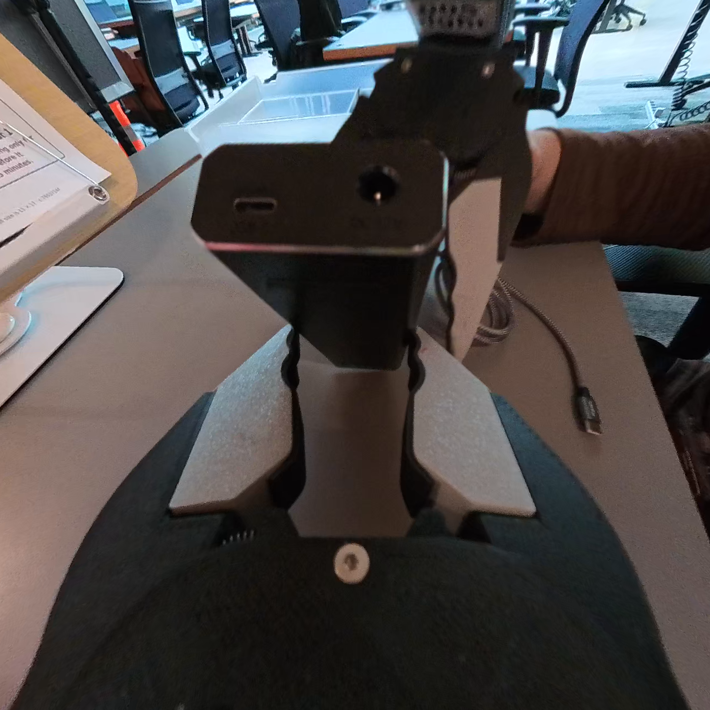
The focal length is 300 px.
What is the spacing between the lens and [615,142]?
242 mm

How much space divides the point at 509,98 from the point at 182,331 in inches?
10.87

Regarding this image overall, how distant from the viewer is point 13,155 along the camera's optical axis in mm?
216

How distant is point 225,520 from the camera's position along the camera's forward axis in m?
0.060

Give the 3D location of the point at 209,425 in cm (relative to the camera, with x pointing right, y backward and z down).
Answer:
(-3.9, -8.0, 1.9)

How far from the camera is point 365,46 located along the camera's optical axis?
1.230m

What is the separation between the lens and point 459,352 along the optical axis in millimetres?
166

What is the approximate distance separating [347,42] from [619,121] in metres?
2.290

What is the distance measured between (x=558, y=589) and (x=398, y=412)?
14.5cm

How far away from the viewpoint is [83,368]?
249 mm

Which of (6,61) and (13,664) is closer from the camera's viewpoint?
(13,664)

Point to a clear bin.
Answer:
(299,111)

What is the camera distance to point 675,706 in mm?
40

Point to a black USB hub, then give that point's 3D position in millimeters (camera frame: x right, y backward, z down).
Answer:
[318, 199], at (-7, -56, -29)

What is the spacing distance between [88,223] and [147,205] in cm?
24.5

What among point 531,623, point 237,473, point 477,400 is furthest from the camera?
point 477,400

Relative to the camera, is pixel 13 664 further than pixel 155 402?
No

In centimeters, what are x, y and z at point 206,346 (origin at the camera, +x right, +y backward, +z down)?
(-12.5, -25.0, -0.7)

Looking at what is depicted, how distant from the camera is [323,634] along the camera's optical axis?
42mm

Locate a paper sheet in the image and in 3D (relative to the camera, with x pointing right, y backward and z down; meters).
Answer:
(57, 173), at (-0.232, -0.233, -0.142)

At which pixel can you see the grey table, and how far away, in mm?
(161,307), 287 mm
